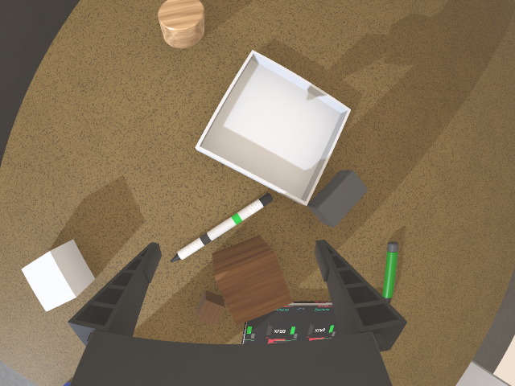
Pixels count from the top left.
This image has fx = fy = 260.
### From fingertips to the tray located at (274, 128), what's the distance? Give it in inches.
5.8 in in a straight line.

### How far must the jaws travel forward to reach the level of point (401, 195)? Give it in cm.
That'd be 13.6 cm.

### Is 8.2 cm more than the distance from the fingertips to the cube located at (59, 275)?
Nope.

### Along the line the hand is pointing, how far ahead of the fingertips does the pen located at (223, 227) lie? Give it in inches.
3.4 in in the pointing direction.

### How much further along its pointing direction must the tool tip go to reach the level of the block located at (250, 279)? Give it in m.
Close to 0.027 m.

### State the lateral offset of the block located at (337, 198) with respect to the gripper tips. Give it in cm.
9.5 cm right, approximately.

